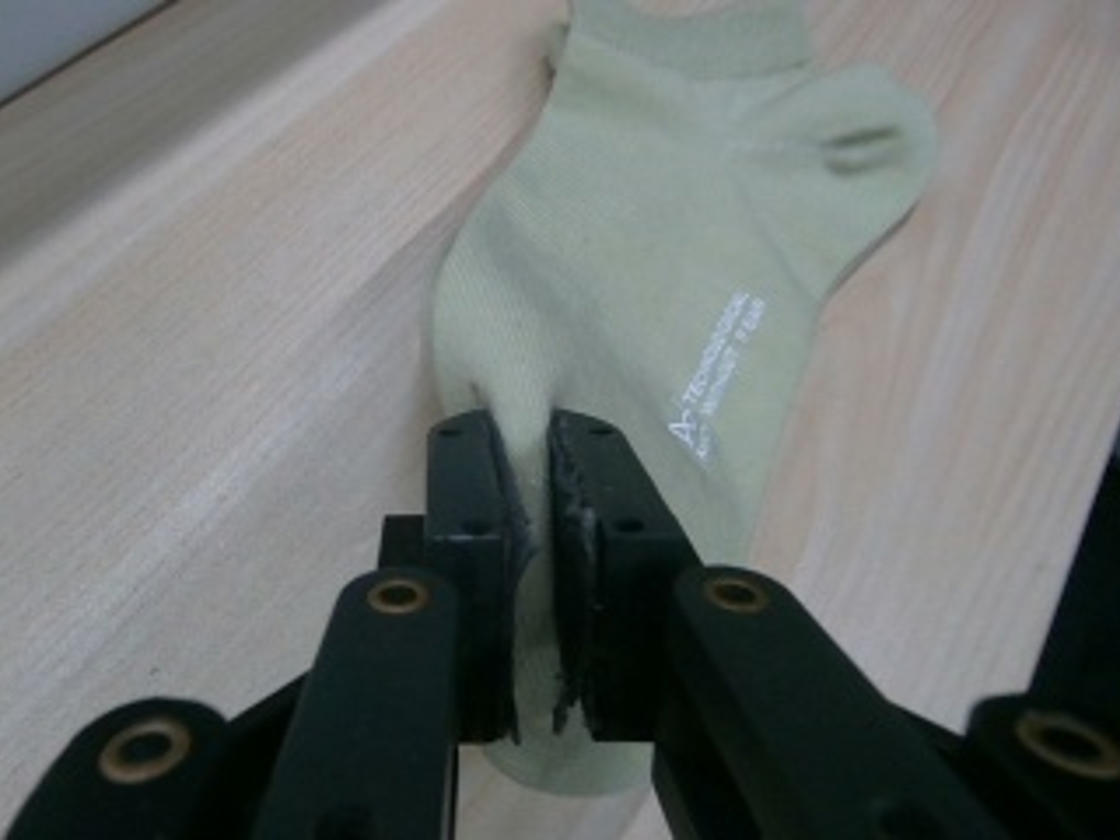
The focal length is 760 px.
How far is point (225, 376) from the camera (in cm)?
14.7
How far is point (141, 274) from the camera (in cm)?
15.2
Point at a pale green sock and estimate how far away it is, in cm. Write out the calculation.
Location: (712, 176)
Edges: (494, 182), (814, 333)
Apparent span = √((814 − 494)² + (333 − 182)²) = 354 px
Physical span ≈ 7.9 cm
Distance from the camera = focal length × physical span / apparent span = 760 × 7.9 / 354 = 17.0 cm
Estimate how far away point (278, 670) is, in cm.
12.8
